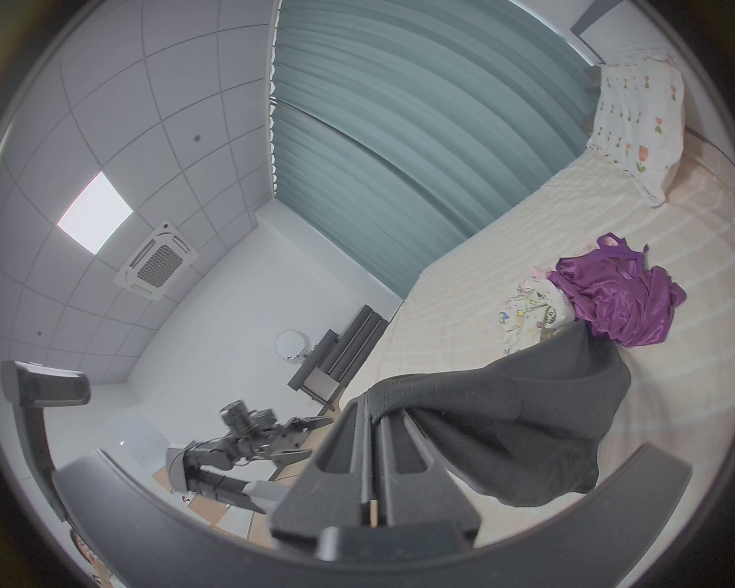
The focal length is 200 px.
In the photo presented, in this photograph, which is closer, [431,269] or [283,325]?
[431,269]

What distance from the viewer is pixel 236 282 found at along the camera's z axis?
2.90 meters

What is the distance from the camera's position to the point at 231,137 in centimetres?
155.7

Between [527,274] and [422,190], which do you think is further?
[422,190]

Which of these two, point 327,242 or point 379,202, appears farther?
point 327,242

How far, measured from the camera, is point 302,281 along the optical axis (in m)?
3.20

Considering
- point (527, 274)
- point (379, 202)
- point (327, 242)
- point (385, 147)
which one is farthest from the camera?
point (327, 242)

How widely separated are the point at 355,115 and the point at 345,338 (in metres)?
2.69

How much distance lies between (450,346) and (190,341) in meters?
3.59

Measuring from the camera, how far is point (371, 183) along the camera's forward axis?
1.90m

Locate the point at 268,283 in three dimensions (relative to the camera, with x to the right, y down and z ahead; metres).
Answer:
(-1.605, -0.185, 3.041)

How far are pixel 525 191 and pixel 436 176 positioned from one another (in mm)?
717

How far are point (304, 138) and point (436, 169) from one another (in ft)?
4.97

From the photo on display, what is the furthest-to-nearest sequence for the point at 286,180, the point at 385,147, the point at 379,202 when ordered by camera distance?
the point at 286,180 > the point at 379,202 > the point at 385,147

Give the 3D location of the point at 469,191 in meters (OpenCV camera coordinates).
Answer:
(0.840, -0.836, 1.395)

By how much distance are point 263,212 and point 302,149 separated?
1451 millimetres

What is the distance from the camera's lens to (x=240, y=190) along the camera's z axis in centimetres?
230.8

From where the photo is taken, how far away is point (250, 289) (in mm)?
2936

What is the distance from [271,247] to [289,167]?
55.13 inches

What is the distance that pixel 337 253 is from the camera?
317.9cm

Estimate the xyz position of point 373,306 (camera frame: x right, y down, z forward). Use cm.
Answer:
(11.3, 18.7, 317.1)

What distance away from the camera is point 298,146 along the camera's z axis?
1946mm

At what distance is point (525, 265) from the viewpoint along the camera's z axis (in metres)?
0.61
